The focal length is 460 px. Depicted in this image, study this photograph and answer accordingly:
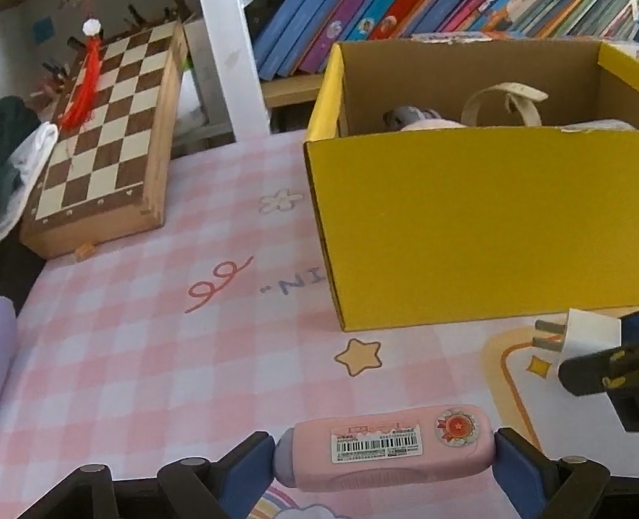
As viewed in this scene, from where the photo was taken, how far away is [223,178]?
1.445 feet

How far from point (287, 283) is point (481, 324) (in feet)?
0.403

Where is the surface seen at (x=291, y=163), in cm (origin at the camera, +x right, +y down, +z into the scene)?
(-2.8, -9.2, 43.7)

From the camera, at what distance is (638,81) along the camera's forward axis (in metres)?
0.269

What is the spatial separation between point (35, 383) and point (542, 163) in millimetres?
325

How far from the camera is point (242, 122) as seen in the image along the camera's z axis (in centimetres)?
50.6

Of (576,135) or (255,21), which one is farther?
(255,21)

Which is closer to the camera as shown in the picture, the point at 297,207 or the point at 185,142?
the point at 297,207

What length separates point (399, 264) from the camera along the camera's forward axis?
22.4 centimetres

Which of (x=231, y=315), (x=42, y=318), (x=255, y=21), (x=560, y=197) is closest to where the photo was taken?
(x=560, y=197)

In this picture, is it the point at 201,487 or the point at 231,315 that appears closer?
the point at 201,487

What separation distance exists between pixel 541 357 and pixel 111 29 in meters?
0.785

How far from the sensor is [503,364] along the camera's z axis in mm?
215

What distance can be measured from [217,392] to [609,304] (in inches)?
8.97

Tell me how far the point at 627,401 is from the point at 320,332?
0.167 meters

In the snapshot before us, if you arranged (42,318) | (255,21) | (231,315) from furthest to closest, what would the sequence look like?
(255,21), (42,318), (231,315)

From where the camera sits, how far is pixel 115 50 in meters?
0.473

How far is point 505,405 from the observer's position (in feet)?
0.644

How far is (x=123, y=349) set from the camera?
0.896 ft

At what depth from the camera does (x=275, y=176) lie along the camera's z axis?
1.383ft

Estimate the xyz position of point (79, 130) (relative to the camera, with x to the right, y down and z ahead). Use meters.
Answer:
(-0.248, -0.138, 0.417)

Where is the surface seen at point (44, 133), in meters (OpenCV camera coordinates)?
(-0.288, -0.138, 0.407)

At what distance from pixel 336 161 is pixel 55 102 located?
589 mm
